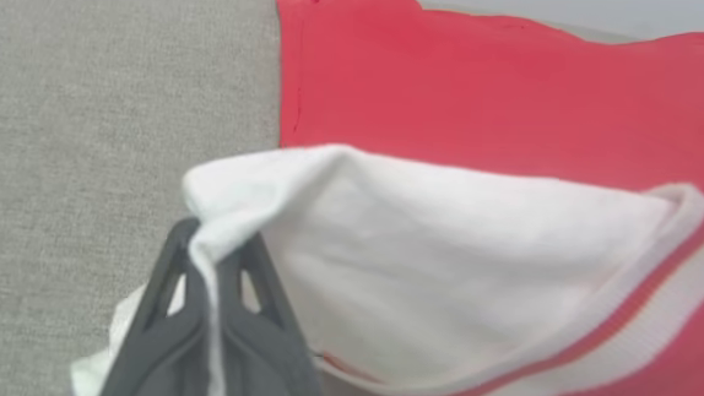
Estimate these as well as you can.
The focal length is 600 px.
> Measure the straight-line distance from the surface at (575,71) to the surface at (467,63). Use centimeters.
7.4
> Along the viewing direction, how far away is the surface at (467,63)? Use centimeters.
39.2
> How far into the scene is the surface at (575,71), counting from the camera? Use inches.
16.3
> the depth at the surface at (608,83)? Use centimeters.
40.9
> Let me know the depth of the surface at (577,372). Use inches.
4.7
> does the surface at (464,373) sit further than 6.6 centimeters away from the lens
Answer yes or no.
Yes.
